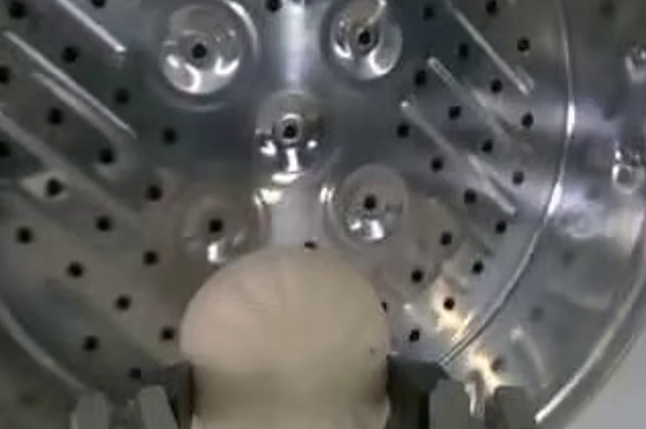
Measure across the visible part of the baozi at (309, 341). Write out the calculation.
Physical size ≈ 7.3 cm
Endpoints: (178, 345), (389, 339)
Size in the image = √((389 − 178)² + (345 − 339)²) = 211 px
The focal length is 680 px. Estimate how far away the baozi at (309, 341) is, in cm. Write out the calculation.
Distance = focal length × physical size ÷ size in the image = 680 × 7.3 ÷ 211 = 23.5 cm
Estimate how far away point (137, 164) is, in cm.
27.8
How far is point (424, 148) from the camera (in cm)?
31.2
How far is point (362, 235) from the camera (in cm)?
31.1
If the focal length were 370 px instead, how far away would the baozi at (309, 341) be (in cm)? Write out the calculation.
Distance = focal length × physical size ÷ size in the image = 370 × 7.3 ÷ 211 = 12.8 cm
